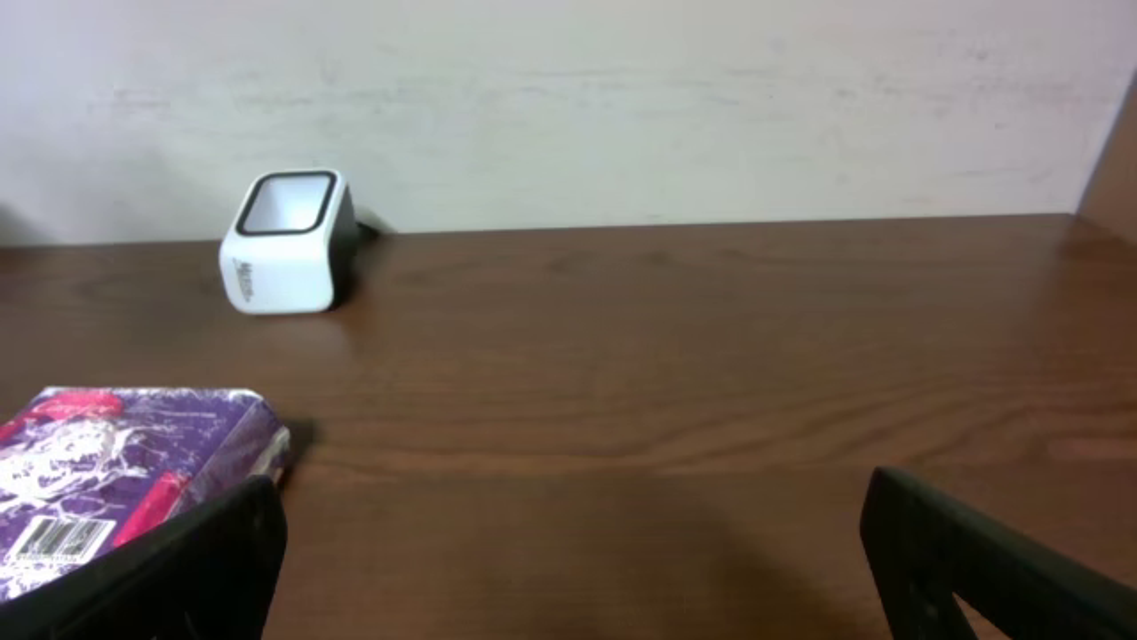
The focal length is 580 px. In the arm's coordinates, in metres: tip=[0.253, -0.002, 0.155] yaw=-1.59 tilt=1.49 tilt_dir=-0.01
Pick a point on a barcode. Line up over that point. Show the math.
Barcode: pixel (57, 539)
Where the gripper would land: below the picture
Error right in the picture ≈ -0.204 m
Error up in the picture ≈ 0.084 m
Picture right, in the arm's axes = (cos(yaw), sin(yaw)) = (cos(-1.59), sin(-1.59)) = (-0.019, -1.000)
Picture up, in the arm's axes = (-sin(yaw), cos(yaw)) = (1.000, -0.019)
Move = error right × picture right + error up × picture up = -0.204 × (-0.019, -1.000) + 0.084 × (1.000, -0.019) = (0.088, 0.202) m
New position = tip + move = (0.253, -0.002) + (0.088, 0.202) = (0.341, 0.200) m
Distance to move = √(0.088² + 0.202²) = 0.220 m
Already lined up (within 0.02 m)? 0.220 ≥ 0.02, so no
